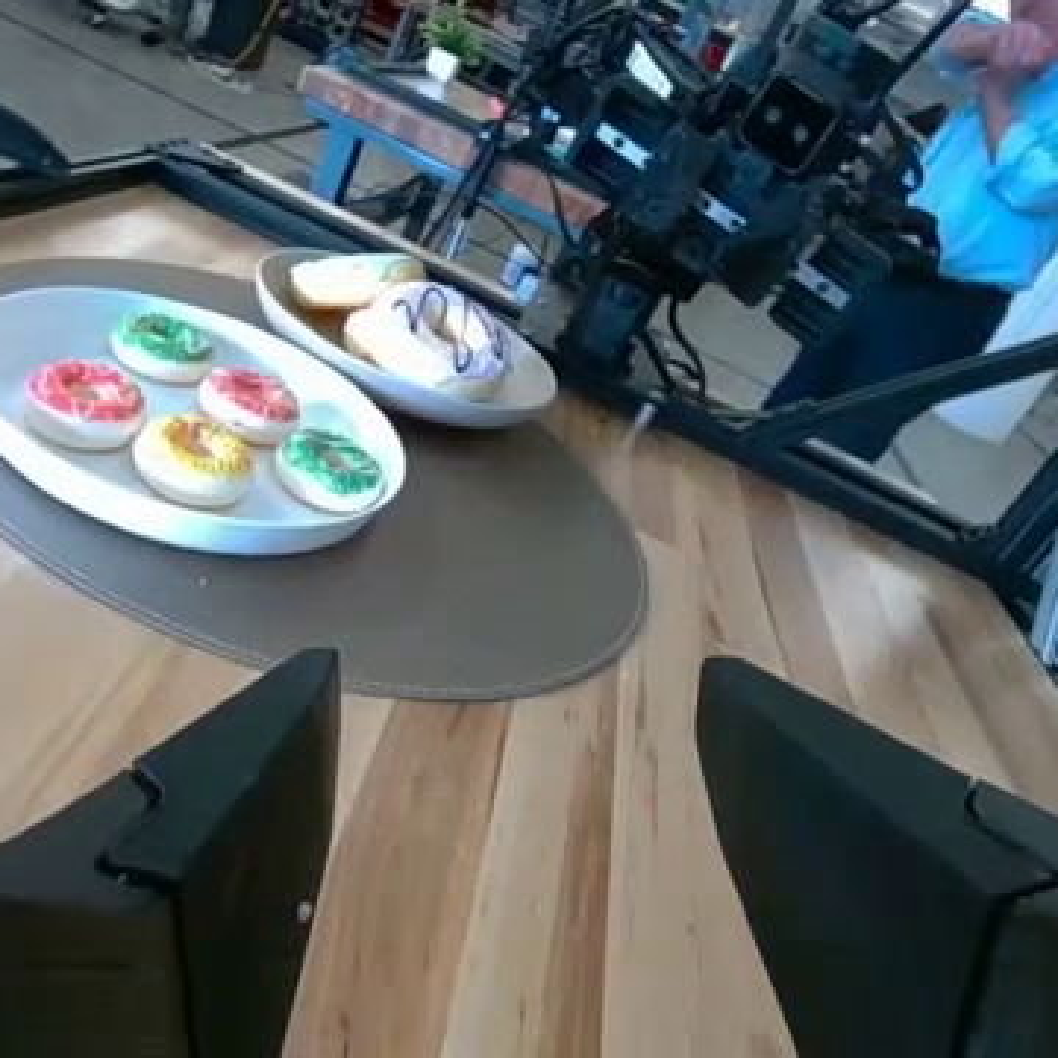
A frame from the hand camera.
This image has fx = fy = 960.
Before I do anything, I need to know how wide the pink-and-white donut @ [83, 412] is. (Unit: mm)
Approximately 47 millimetres.
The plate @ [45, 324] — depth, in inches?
Approximately 17.7 inches.
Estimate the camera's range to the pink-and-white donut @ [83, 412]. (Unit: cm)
Approximately 39.1 centimetres.
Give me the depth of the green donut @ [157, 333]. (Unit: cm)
Approximately 47.8 centimetres.
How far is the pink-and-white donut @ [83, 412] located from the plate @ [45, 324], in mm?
Approximately 87 millimetres.
